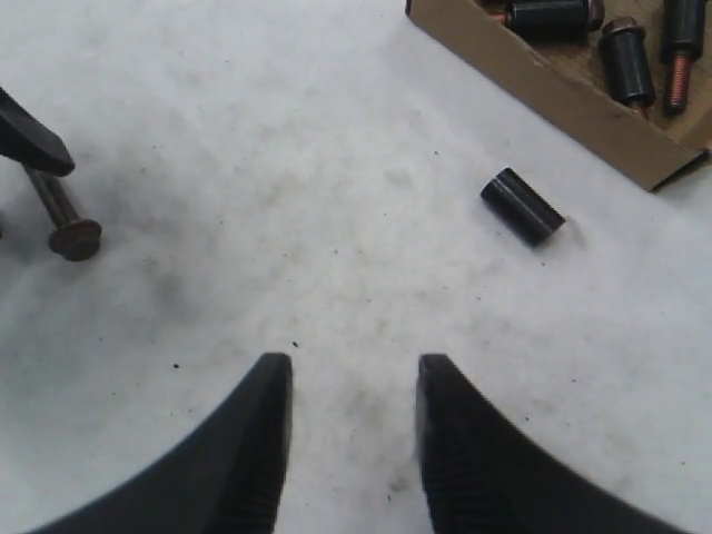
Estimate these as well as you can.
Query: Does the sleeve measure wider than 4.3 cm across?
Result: No.
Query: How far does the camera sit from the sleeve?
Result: Roughly 23.1 cm.
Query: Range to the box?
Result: Roughly 24.4 cm.
